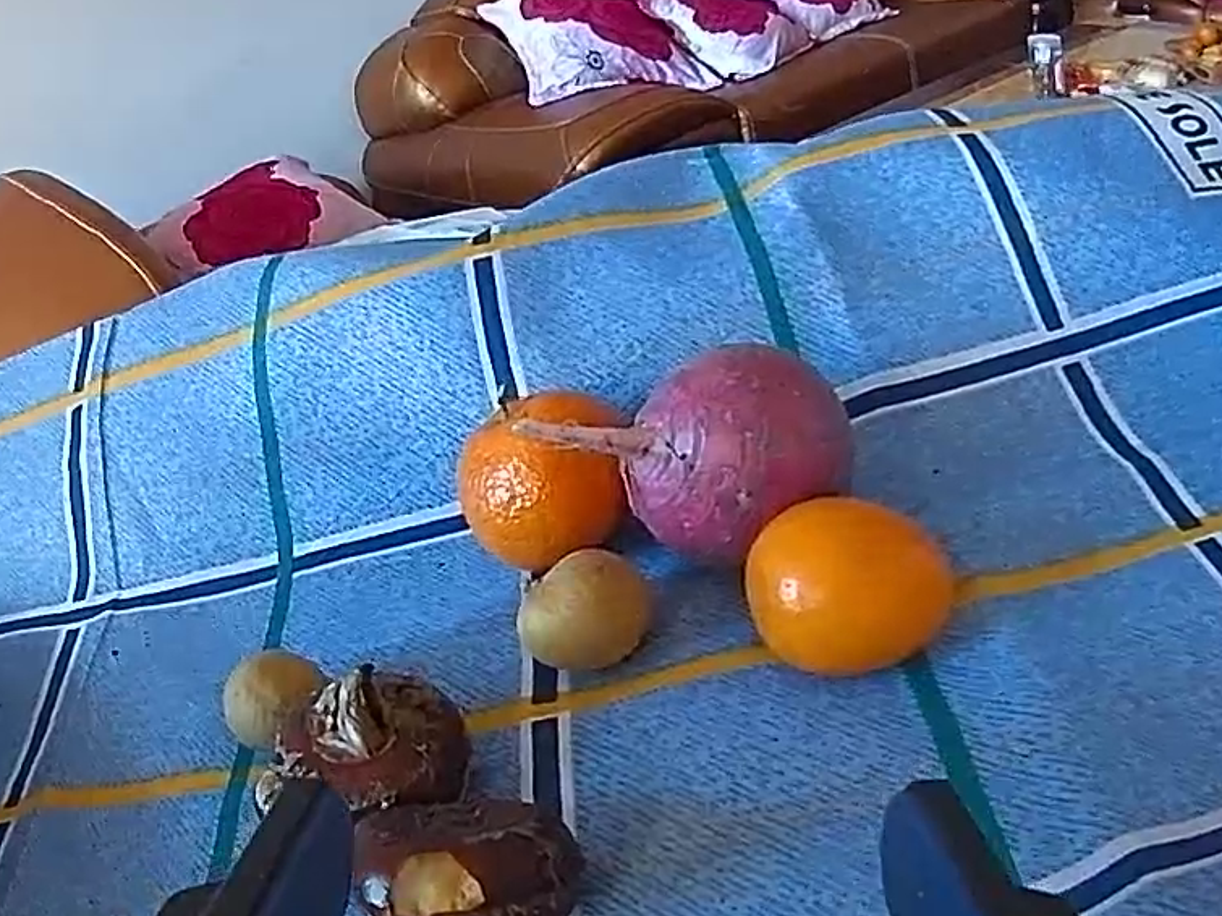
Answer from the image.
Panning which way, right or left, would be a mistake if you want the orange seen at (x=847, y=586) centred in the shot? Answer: Left.
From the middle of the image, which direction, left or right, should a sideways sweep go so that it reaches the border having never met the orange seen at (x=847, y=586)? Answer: Left.
